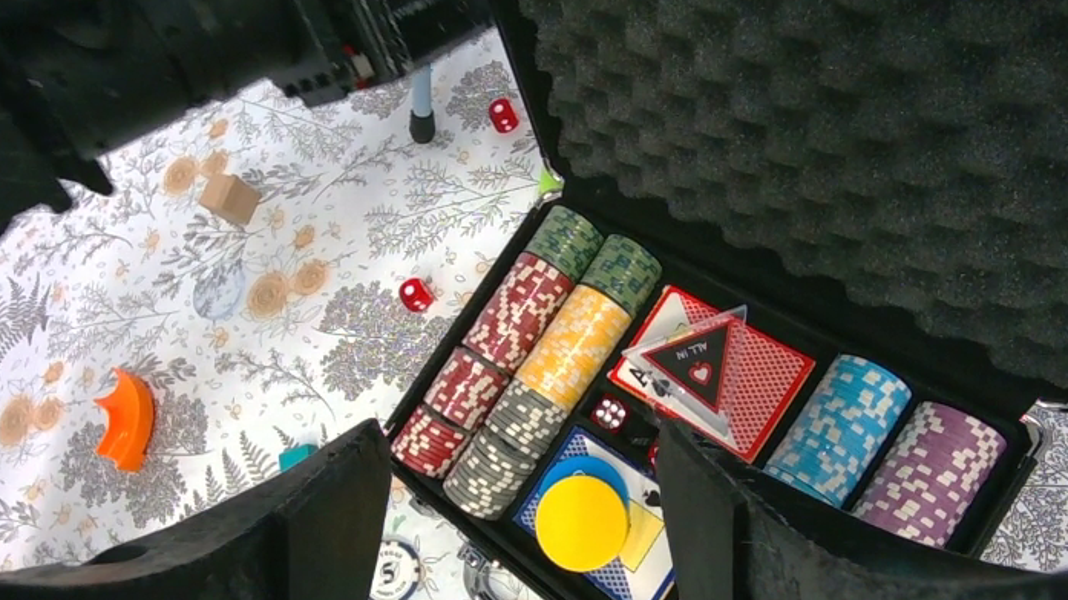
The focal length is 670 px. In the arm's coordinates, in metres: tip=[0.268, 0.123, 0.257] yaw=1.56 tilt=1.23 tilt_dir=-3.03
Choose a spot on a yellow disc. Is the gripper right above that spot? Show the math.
Yellow disc: at (579, 527)
Spot straight below the gripper: (682, 520)
Error right in the picture ≈ -0.048 m
Error up in the picture ≈ -0.005 m
Picture right, in the arm's axes = (cos(yaw), sin(yaw)) = (cos(1.56), sin(1.56)) = (0.011, 1.000)
Picture up, in the arm's axes = (-sin(yaw), cos(yaw)) = (-1.000, 0.011)
Move = error right · picture right + error up · picture up = -0.048 · (0.011, 1.000) + (-0.005) · (-1.000, 0.011) = (0.004, -0.048) m
Target = tip + move = (0.268, 0.123) + (0.004, -0.048) = (0.272, 0.075) m
Length of the move = √(0.004² + (-0.048)²) = 0.048 m
Lined up (within 0.02 m)? 0.048 ≥ 0.02, so no
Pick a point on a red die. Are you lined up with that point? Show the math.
Red die: at (503, 115)
Spot straight below the gripper: (682, 520)
Error right in the picture ≈ -0.102 m
Error up in the picture ≈ 0.290 m
Picture right, in the arm's axes = (cos(yaw), sin(yaw)) = (cos(1.56), sin(1.56)) = (0.011, 1.000)
Picture up, in the arm's axes = (-sin(yaw), cos(yaw)) = (-1.000, 0.011)
Move = error right · picture right + error up · picture up = -0.102 · (0.011, 1.000) + 0.290 · (-1.000, 0.011) = (-0.291, -0.099) m
Target = tip + move = (0.268, 0.123) + (-0.291, -0.099) = (-0.023, 0.024) m
Length of the move = √((-0.291)² + (-0.099)²) = 0.307 m
Lined up (within 0.02 m)? 0.307 ≥ 0.02, so no
